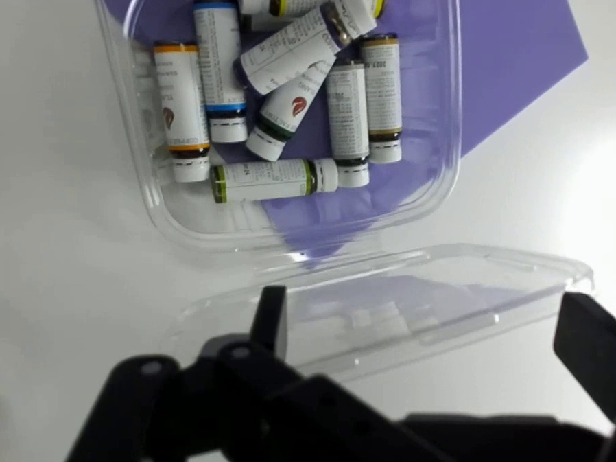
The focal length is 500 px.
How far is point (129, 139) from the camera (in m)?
0.304
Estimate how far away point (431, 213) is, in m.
0.376
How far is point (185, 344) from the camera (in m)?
0.353
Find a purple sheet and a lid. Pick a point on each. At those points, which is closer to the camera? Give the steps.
Purple sheet: at (521, 38), depth ≈ 35.5 cm
Lid: at (262, 145), depth ≈ 30.3 cm
Compare the depths: 30.3 < 35.5
Closer: lid
